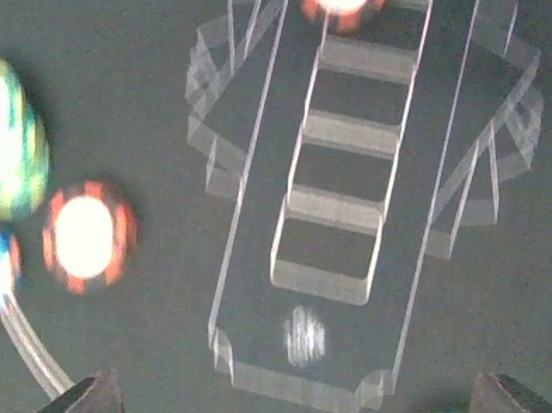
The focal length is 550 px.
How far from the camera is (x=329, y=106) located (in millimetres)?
252

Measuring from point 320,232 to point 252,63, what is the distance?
0.085 meters

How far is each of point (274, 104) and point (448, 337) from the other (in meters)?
0.131

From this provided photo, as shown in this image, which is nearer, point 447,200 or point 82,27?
point 447,200

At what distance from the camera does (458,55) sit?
0.812 ft

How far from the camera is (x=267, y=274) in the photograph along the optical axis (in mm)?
251

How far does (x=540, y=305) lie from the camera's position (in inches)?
9.37

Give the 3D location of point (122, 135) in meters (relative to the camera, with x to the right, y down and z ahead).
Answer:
(-0.073, -0.034, 0.262)

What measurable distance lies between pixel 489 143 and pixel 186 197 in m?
0.140

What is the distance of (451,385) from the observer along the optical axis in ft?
0.787

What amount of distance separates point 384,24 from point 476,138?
0.067 meters

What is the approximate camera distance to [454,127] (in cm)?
24.6

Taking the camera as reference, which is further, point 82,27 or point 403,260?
point 82,27

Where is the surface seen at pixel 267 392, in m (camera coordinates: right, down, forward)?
(-0.004, 0.084, 0.248)

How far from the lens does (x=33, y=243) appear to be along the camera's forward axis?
0.865 feet

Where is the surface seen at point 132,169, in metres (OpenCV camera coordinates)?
(-0.067, -0.018, 0.261)

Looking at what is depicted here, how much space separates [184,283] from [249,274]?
0.100 ft

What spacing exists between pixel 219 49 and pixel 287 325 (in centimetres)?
13.2

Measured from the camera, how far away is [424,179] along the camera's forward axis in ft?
0.808

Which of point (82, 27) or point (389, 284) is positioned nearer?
point (389, 284)

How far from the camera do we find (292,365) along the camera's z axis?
0.248 meters
